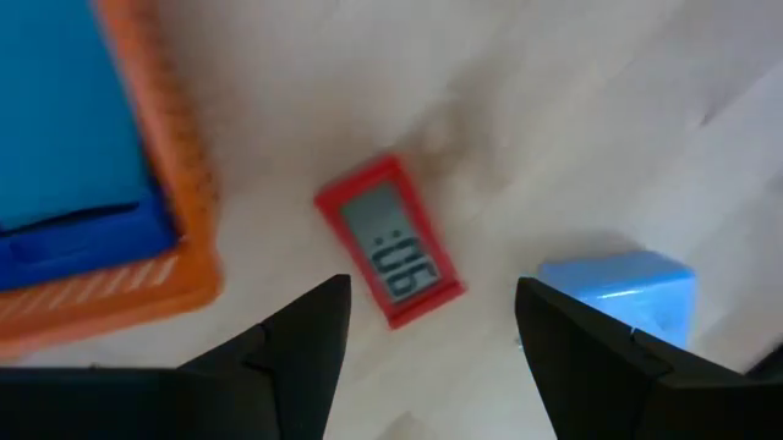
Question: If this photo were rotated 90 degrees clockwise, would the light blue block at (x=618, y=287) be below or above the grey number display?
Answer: below

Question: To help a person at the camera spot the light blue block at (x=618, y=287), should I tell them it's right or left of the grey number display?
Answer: right

